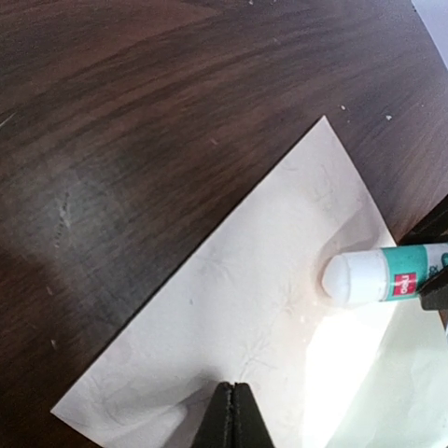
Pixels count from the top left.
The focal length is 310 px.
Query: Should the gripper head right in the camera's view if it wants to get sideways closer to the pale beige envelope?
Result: yes
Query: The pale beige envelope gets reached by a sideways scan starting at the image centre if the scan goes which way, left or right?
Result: right
